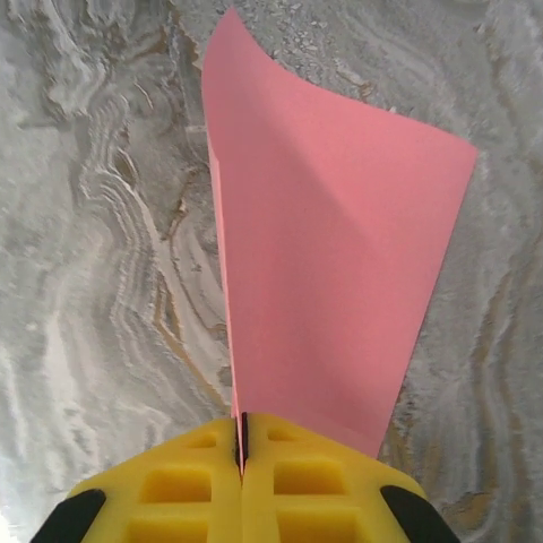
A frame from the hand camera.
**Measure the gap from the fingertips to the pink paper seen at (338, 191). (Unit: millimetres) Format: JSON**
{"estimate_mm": 80}

